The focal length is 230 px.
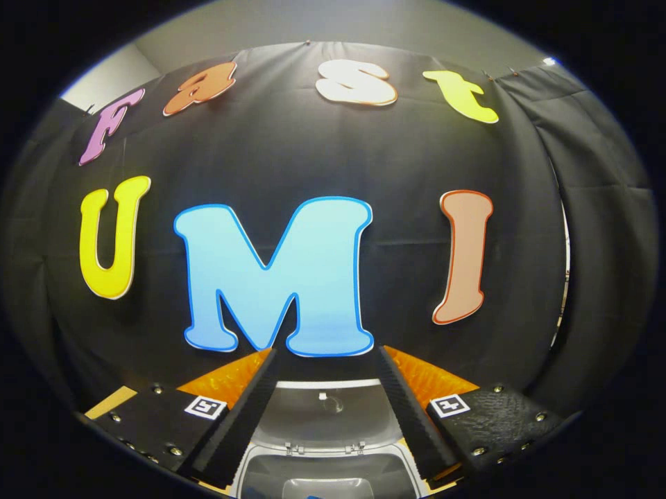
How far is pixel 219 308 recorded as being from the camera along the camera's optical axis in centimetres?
31.2

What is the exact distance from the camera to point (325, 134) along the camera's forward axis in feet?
1.164

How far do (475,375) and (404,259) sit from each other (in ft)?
1.369

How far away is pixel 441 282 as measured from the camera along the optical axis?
0.360 m

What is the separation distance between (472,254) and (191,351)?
0.577 meters

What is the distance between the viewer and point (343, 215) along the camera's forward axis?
33.5 centimetres

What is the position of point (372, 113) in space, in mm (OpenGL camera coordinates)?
(84, 317, -368)

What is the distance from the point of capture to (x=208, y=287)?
1.023ft

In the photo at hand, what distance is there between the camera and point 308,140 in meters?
0.351

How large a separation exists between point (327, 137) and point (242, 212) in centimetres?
21.2

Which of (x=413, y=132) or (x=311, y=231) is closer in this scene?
(x=311, y=231)

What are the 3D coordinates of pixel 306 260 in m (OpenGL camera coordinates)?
(-0.038, -0.019, -0.326)

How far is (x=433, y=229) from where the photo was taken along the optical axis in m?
0.360

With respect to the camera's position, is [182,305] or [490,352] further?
[490,352]

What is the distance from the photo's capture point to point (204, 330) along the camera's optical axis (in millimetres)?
310

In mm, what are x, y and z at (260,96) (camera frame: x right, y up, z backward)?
(-153, 379, -351)

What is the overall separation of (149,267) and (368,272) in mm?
403

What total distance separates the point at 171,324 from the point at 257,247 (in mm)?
250

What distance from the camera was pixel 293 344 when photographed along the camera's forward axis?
318 millimetres

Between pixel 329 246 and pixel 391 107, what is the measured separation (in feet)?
1.229

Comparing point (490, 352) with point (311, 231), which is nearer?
point (311, 231)
